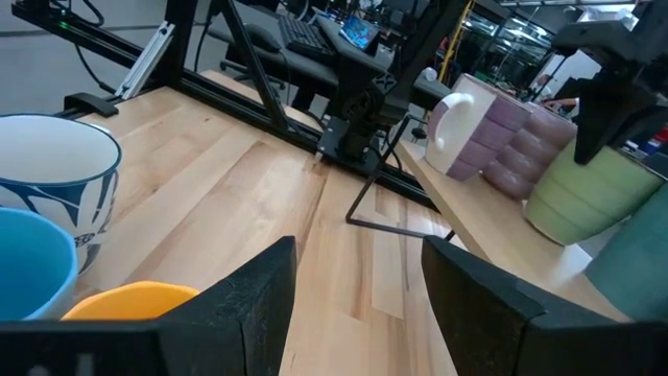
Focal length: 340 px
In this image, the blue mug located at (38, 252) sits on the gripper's left.
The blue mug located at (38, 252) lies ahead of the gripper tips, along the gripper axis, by 2.9 in.
